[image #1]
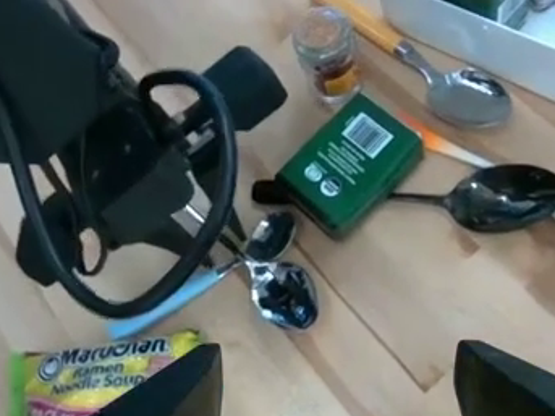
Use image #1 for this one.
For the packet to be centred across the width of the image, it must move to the right.
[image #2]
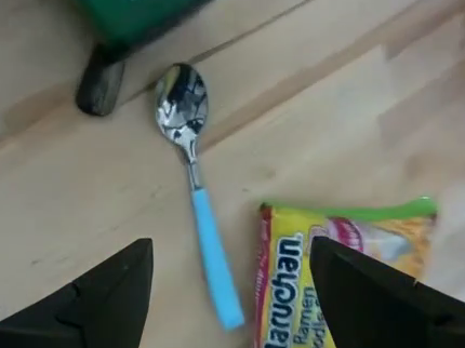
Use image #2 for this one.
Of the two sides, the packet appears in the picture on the right.
